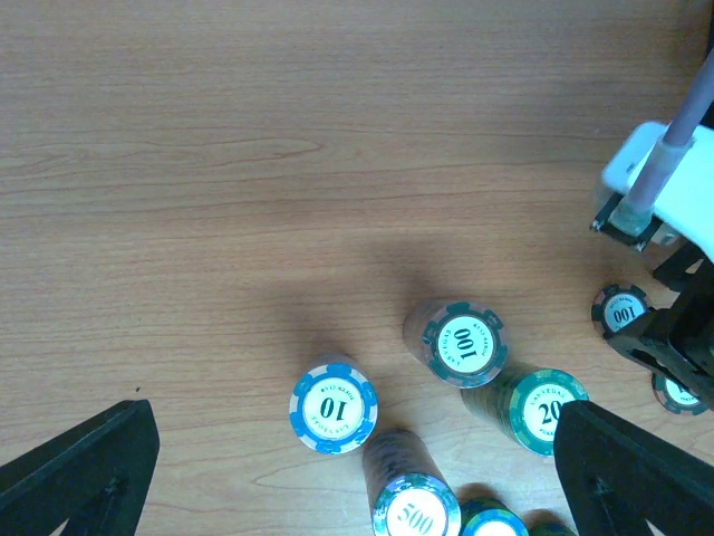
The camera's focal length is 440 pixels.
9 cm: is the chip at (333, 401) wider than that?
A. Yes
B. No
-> B
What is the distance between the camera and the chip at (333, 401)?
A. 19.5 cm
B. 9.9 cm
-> A
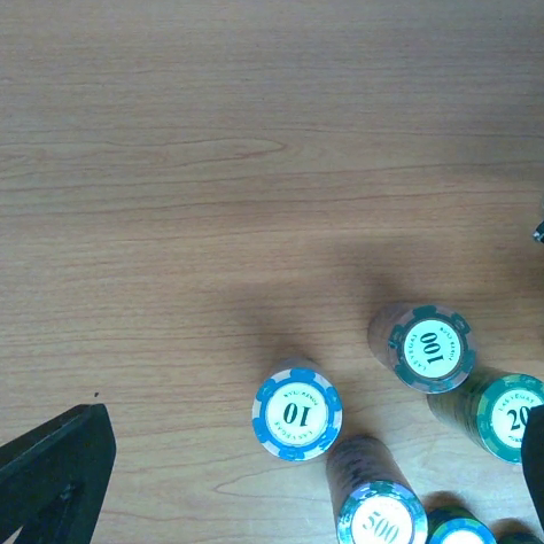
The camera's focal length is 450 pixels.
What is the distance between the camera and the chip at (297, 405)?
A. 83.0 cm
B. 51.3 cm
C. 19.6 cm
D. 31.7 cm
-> C
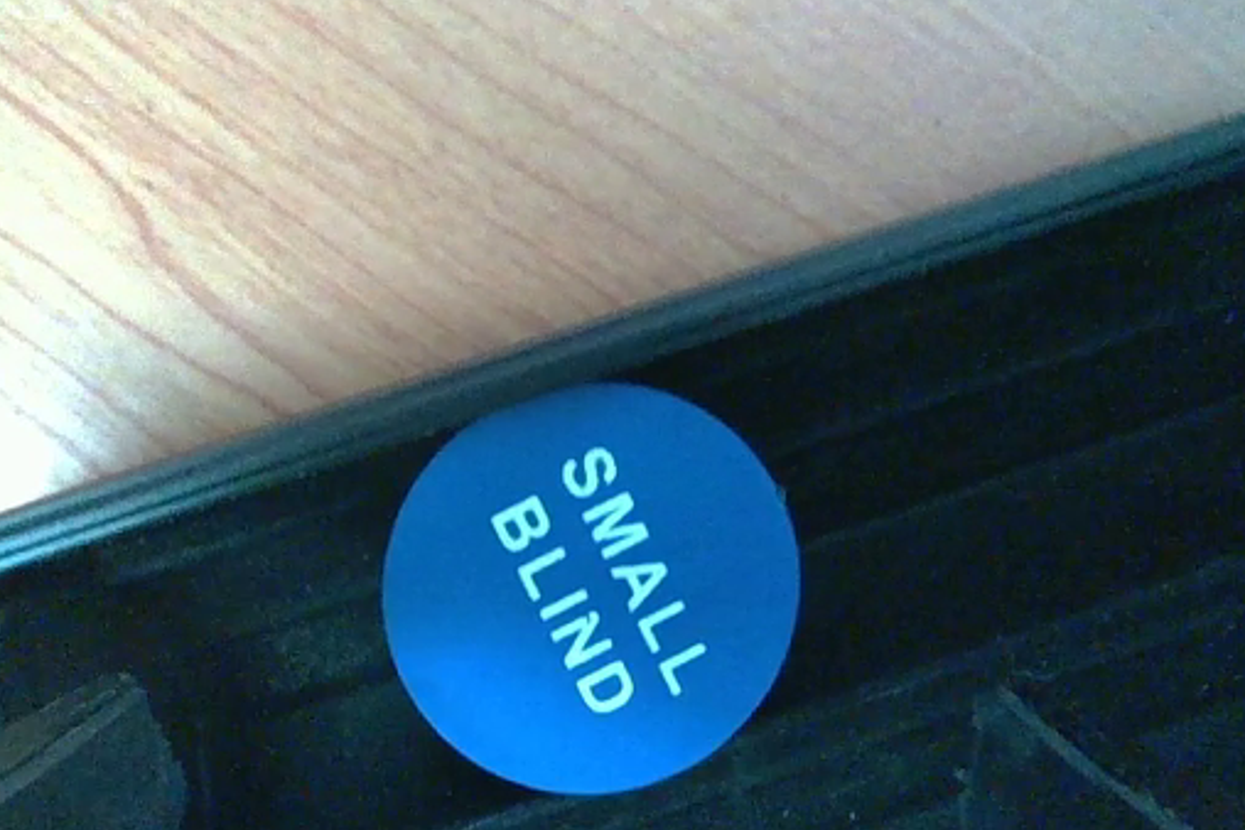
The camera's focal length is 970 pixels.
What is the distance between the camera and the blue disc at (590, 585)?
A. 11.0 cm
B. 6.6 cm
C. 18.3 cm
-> A
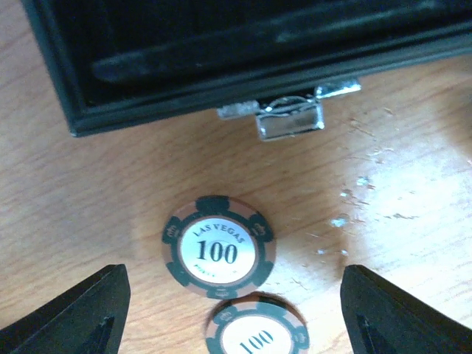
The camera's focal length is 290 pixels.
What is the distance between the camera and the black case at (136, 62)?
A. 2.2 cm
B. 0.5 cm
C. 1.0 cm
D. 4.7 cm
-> D
